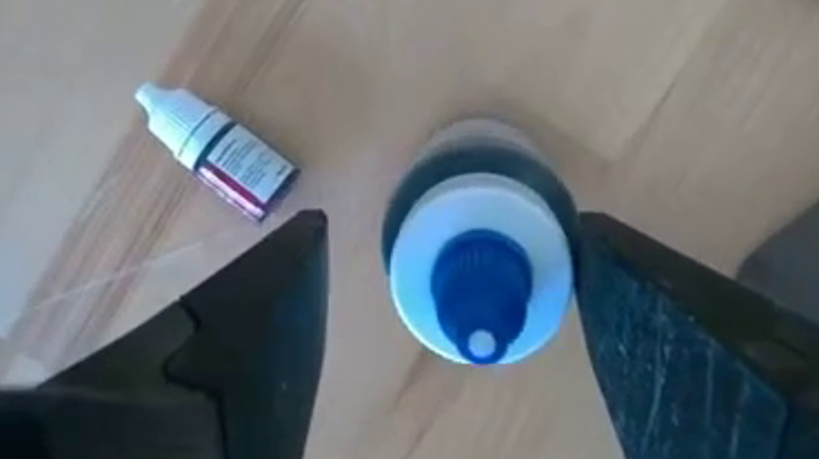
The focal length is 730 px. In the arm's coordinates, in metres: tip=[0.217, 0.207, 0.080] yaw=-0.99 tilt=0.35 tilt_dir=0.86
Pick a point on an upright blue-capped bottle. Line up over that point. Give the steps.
Upright blue-capped bottle: pixel (478, 269)
Spot straight below the gripper: (450, 263)
Error right in the picture ~ 0.003 m
Error up in the picture ~ 0.003 m
Picture right, in the arm's axes = (cos(yaw), sin(yaw)) = (cos(-0.99), sin(-0.99)) = (0.549, -0.836)
Picture up, in the arm's axes = (-sin(yaw), cos(yaw)) = (0.836, 0.549)
Move = error right * picture right + error up * picture up = 0.003 * (0.549, -0.836) + 0.003 * (0.836, 0.549) = (0.004, -0.001) m
New position = tip + move = (0.217, 0.207) + (0.004, -0.001) = (0.221, 0.206) m
Distance to move = sqrt(0.004**2 + (-0.001)**2) = 0.004 m
Lined up before the move (within 0.02 m)? 0.004 < 0.02, so yes
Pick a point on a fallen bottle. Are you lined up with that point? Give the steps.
Fallen bottle: pixel (214, 154)
Spot straight below the gripper: (450, 263)
Error right in the picture ~ -0.061 m
Error up in the picture ~ 0.013 m
Picture right, in the arm's axes = (cos(yaw), sin(yaw)) = (cos(-0.99), sin(-0.99)) = (0.549, -0.836)
Picture up, in the arm's axes = (-sin(yaw), cos(yaw)) = (0.836, 0.549)
Move = error right * picture right + error up * picture up = -0.061 * (0.549, -0.836) + 0.013 * (0.836, 0.549) = (-0.023, 0.058) m
New position = tip + move = (0.217, 0.207) + (-0.023, 0.058) = (0.194, 0.265) m
Distance to move = sqrt((-0.023)**2 + 0.058**2) = 0.062 m
Lined up (within 0.02 m)? 0.062 >= 0.02, so no
